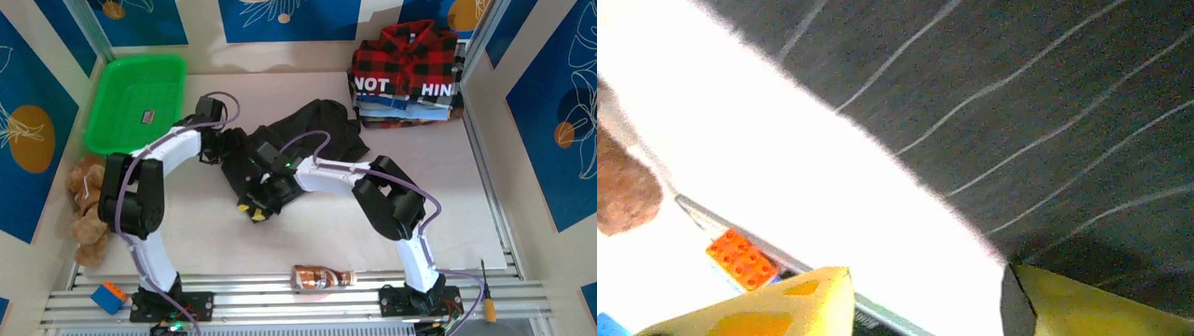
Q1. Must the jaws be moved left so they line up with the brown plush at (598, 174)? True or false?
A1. true

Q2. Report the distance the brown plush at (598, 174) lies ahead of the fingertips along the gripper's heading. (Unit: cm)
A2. 22.5 centimetres

